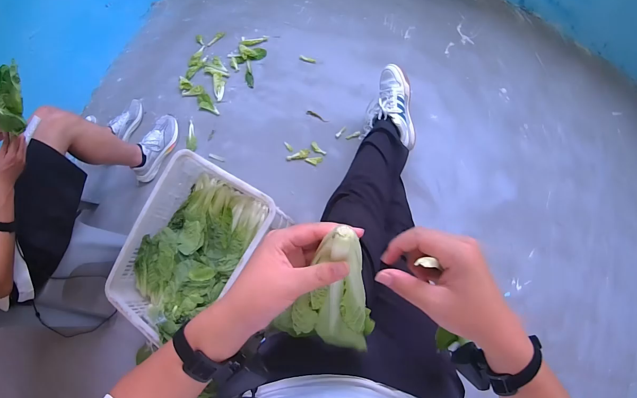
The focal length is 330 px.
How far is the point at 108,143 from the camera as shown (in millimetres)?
877

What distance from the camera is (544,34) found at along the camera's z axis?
4.092ft

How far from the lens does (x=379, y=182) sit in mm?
809

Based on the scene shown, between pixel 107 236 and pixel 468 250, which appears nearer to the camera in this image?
pixel 468 250

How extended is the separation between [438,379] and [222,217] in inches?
29.76

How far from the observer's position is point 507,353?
25.4 cm

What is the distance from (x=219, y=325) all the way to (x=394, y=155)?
715 mm

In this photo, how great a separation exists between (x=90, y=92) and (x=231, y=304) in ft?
5.531

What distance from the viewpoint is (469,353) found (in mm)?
315

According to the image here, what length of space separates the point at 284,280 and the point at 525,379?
27.3cm

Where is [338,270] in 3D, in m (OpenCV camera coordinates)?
(0.018, 0.065, 0.290)

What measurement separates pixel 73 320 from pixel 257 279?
41.53 inches

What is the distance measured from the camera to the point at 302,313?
14.45 inches

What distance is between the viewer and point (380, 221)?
0.707 meters

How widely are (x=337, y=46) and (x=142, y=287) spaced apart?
3.885 feet

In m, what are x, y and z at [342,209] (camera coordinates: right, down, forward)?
(0.050, 0.021, 0.684)

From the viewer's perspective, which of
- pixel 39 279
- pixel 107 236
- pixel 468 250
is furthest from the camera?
pixel 107 236

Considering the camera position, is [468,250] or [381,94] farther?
[381,94]

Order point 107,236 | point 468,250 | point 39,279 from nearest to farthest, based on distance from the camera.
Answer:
point 468,250 → point 39,279 → point 107,236

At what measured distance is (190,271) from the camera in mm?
883

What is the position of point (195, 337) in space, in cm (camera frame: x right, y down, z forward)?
(-12.4, 14.0, 29.3)

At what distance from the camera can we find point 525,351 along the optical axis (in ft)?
0.821
